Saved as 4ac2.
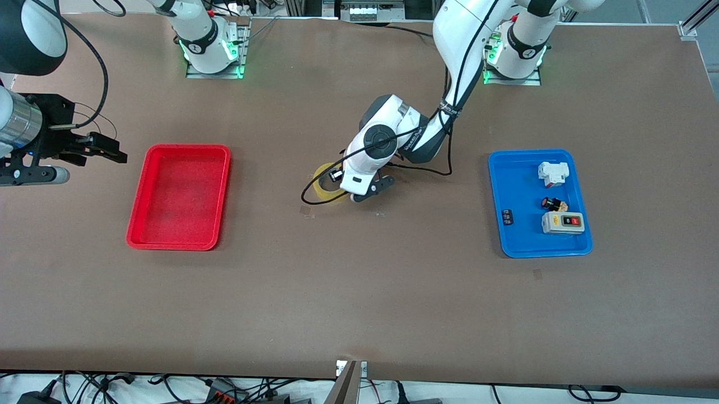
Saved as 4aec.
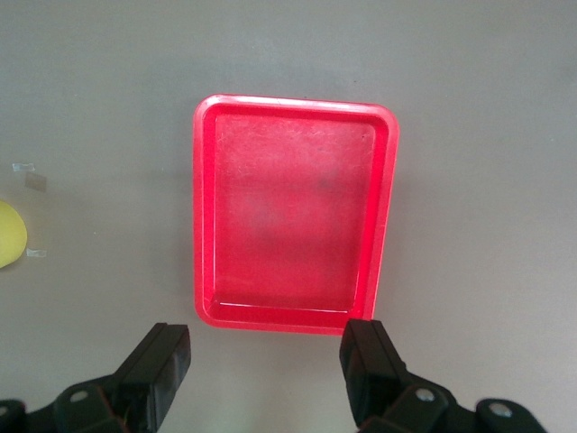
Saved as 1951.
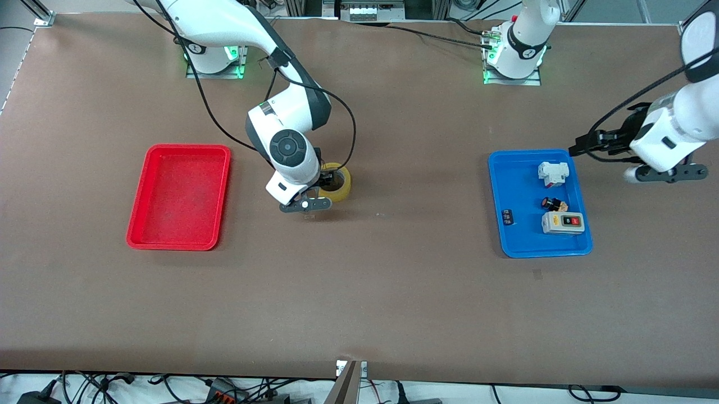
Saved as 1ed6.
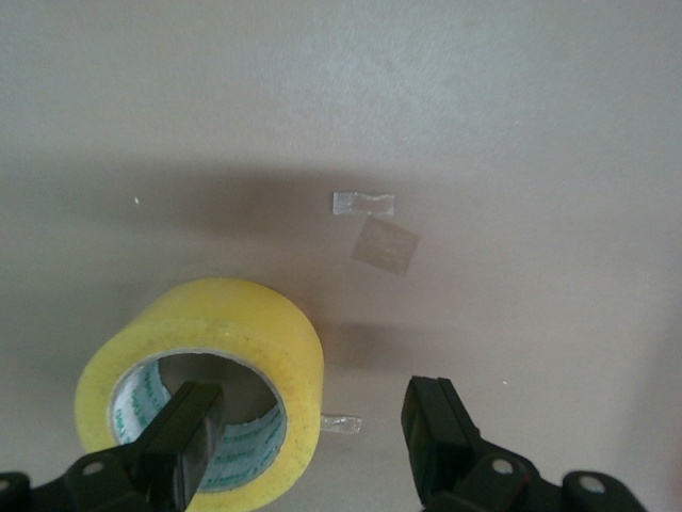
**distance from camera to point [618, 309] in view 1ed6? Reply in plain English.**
It's roughly 0.224 meters from the lens.

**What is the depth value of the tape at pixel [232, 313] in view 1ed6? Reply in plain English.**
Its depth is about 0.168 meters.

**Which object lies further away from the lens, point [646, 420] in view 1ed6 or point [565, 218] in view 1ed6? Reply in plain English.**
Point [646, 420] in view 1ed6, I'd say.

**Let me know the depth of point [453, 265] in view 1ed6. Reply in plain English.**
Roughly 0.216 meters.

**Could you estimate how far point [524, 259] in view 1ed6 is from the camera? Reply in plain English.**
Estimated at 0.215 meters.

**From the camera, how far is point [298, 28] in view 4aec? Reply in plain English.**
The depth is 0.440 meters.

